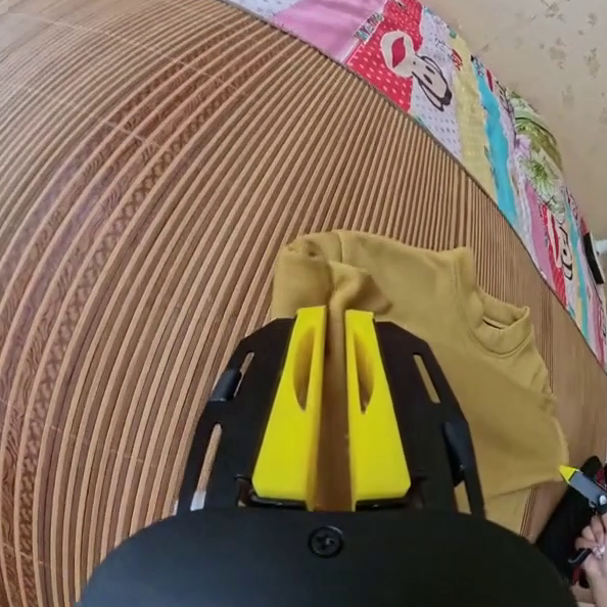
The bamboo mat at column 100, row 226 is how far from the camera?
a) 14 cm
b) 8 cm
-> a
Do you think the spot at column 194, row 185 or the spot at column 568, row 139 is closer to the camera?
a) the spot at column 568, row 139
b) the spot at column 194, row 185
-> b
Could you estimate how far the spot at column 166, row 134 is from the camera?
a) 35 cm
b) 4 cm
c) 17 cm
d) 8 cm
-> c
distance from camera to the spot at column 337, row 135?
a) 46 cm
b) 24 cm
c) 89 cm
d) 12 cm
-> b
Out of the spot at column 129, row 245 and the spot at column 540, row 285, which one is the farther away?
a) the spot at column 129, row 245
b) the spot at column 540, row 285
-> b
